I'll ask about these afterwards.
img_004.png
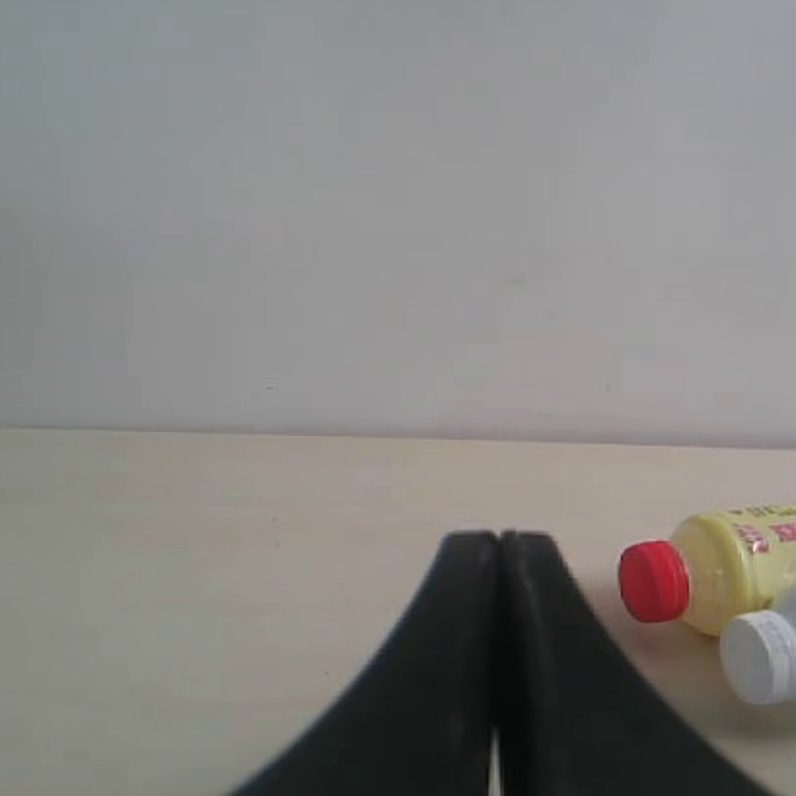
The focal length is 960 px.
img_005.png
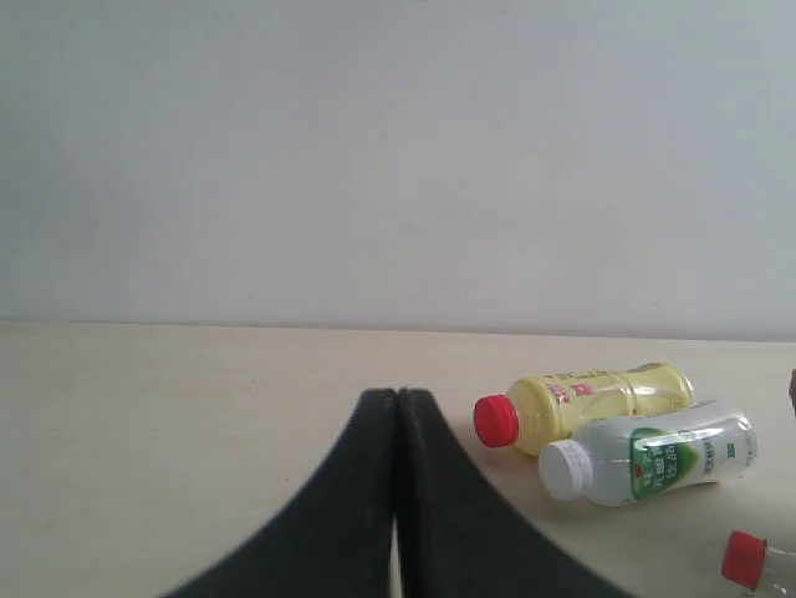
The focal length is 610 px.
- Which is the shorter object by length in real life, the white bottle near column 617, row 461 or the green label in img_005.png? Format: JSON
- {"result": "green label"}
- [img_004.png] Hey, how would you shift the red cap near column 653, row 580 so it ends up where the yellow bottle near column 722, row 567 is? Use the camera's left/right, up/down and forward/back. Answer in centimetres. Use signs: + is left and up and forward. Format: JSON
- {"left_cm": -3.5, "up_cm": 0.8, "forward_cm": -0.2}
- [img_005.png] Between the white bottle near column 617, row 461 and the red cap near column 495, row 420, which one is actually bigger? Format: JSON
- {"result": "white bottle"}
